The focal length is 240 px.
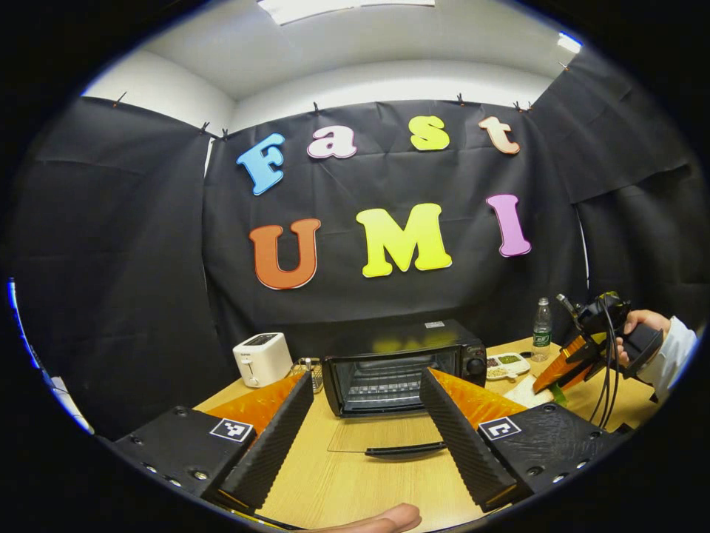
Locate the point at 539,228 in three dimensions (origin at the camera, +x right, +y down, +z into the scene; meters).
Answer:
(0.757, -0.186, 0.745)

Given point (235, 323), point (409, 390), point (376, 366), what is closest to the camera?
point (409, 390)

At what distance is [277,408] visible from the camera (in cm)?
9.0

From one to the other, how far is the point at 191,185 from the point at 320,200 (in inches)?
24.08

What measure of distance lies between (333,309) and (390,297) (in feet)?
0.676

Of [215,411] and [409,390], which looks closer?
[215,411]

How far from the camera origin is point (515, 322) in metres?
0.739

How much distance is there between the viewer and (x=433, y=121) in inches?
33.14

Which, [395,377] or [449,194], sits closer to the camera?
[395,377]

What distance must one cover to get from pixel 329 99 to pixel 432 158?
2.245ft

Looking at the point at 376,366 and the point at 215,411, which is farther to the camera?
the point at 376,366

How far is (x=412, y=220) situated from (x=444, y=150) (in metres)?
0.398

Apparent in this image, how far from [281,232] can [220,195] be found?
1.314 feet

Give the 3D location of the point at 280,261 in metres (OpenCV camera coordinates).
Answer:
(-0.282, -0.021, 0.864)

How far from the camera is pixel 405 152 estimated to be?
85.5 centimetres

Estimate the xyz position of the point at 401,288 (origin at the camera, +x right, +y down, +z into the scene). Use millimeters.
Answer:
(158, 85, 796)

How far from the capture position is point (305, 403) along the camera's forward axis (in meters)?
0.118

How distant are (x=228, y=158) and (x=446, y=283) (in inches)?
46.35

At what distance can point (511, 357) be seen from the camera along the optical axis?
511 millimetres

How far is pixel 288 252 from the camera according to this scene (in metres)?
0.863

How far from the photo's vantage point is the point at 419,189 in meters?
0.838

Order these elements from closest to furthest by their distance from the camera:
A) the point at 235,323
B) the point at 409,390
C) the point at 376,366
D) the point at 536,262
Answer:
the point at 409,390 < the point at 376,366 < the point at 536,262 < the point at 235,323

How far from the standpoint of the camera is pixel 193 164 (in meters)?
0.806
